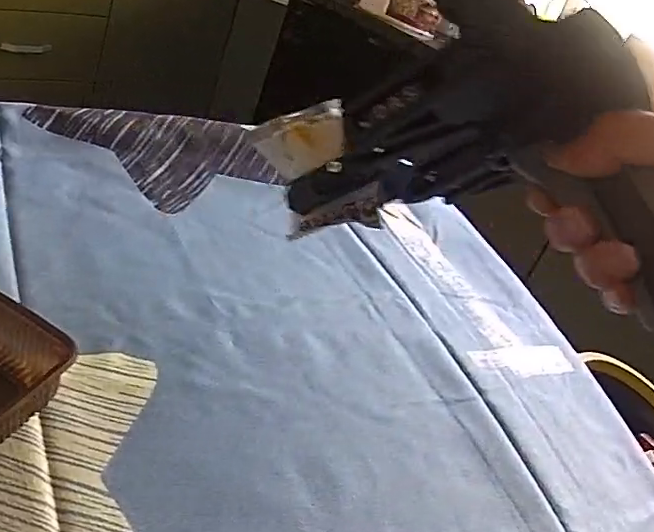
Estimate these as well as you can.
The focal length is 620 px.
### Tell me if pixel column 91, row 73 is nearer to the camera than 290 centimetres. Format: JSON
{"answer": true}

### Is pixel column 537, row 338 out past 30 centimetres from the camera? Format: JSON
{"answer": true}

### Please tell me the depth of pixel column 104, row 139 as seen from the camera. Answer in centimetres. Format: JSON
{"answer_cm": 44.4}

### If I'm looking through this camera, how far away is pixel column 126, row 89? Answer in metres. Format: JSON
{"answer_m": 1.839}

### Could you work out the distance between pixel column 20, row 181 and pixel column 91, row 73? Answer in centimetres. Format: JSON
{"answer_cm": 154.0}

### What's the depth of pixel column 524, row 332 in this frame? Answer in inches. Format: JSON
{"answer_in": 19.0}

